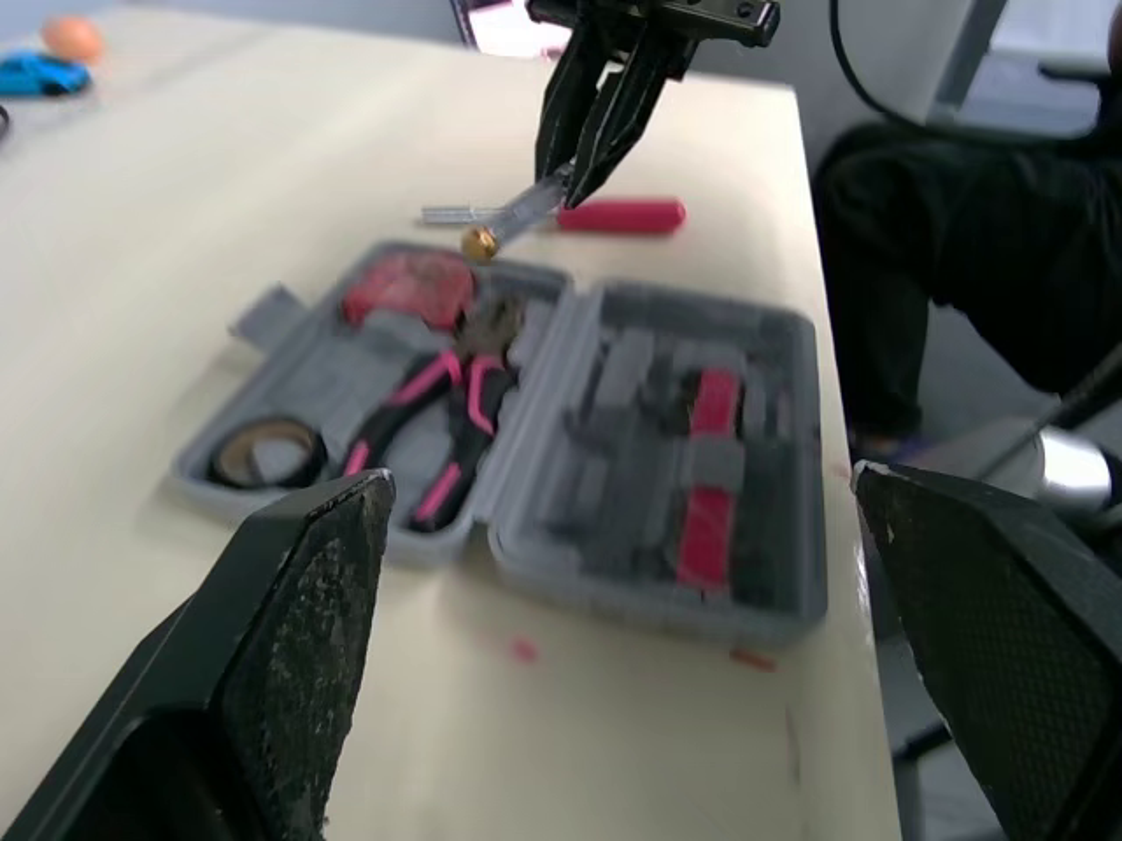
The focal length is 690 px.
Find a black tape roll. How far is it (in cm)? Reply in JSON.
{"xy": [232, 468], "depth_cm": 26.7}
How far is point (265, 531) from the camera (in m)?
0.070
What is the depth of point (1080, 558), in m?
0.067
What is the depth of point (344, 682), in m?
0.080
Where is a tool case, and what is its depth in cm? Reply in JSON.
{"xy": [656, 447], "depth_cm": 29.7}
